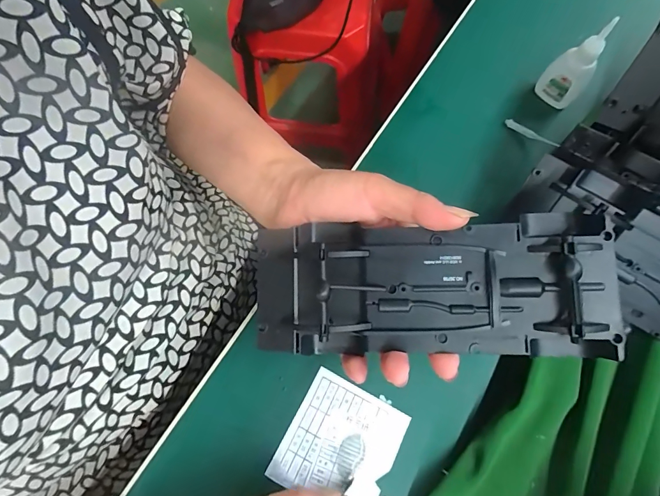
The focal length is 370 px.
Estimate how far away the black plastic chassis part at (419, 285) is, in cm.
21.2
